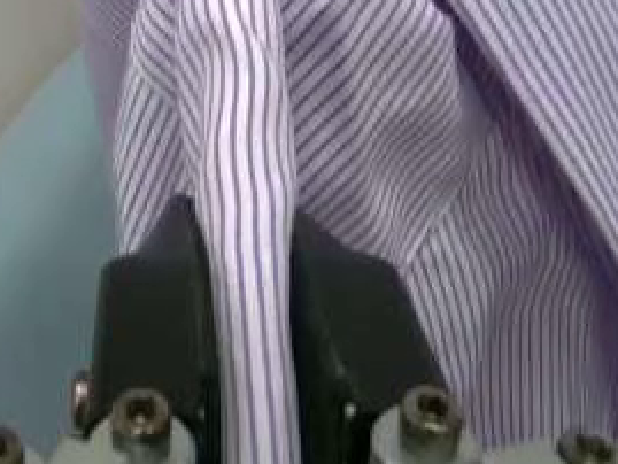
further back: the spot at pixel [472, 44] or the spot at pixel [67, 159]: the spot at pixel [67, 159]
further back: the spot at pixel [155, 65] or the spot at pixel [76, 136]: the spot at pixel [76, 136]
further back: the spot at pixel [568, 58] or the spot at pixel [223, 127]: the spot at pixel [568, 58]
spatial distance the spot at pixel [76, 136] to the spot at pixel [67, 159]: 28mm
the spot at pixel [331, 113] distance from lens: 164mm
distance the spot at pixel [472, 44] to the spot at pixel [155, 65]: 71mm
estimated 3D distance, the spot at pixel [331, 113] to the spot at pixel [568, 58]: 54mm
